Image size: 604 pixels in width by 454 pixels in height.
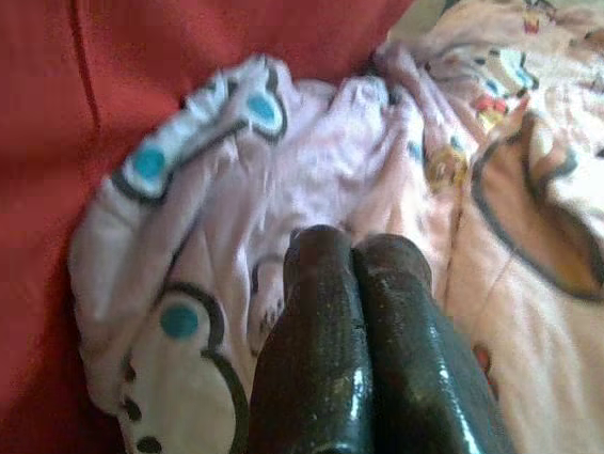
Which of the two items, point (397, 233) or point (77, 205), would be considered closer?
point (77, 205)

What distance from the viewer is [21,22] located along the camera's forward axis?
0.534 feet

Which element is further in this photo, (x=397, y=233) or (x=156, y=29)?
(x=397, y=233)

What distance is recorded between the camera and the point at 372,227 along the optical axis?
1.078 feet

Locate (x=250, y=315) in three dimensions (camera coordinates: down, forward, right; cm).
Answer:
(6.3, 31.0, -3.7)

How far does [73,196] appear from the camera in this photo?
26.7 centimetres

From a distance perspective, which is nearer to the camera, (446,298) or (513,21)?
(446,298)

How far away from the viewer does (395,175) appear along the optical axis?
14.21 inches

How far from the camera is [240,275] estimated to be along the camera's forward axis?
0.310m

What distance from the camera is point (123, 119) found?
0.260m

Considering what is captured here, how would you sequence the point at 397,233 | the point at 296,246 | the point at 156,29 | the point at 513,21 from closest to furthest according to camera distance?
the point at 296,246 < the point at 156,29 < the point at 397,233 < the point at 513,21

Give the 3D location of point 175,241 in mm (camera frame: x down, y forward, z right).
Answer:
(11, 310, -90)

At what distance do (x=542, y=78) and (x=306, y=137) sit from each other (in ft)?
1.842

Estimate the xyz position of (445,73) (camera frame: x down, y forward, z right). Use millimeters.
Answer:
(-249, 687, 232)

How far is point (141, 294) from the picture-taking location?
309 mm

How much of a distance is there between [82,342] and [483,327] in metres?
0.301

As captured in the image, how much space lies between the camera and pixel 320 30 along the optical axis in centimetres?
48.0

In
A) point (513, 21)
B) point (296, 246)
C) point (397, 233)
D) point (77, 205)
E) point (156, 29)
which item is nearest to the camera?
point (296, 246)

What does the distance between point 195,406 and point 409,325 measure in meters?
0.292

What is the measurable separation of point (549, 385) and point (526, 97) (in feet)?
1.745

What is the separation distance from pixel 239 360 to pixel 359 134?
0.225 metres

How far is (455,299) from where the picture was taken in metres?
0.307

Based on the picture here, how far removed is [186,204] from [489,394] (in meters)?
0.280
